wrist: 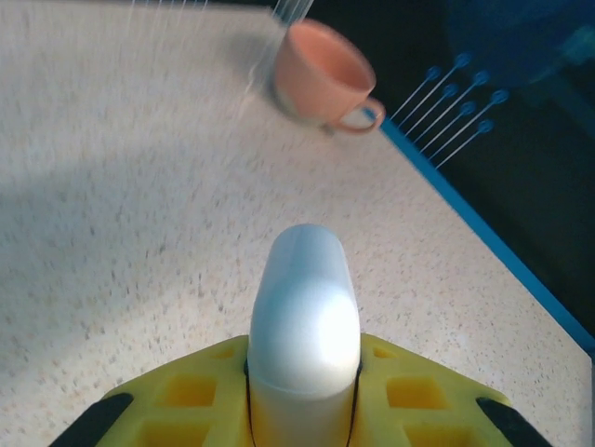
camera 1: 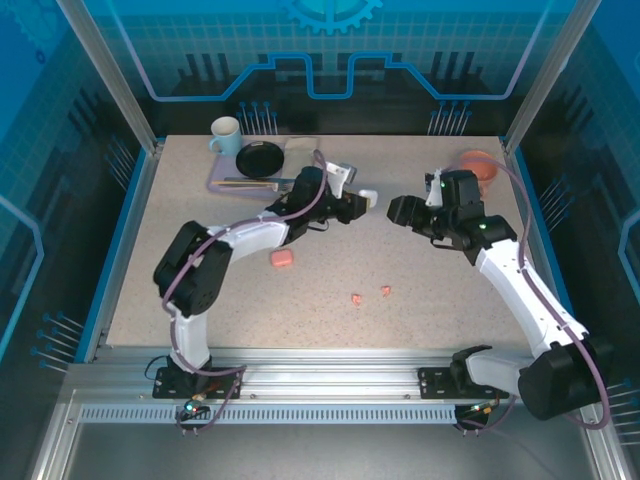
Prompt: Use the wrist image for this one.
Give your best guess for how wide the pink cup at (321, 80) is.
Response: Approximately 119 millimeters.

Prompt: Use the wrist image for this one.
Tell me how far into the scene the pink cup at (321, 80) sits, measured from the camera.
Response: Approximately 377 millimeters.

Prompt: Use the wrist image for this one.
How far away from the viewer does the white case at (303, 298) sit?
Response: Approximately 66 millimeters.

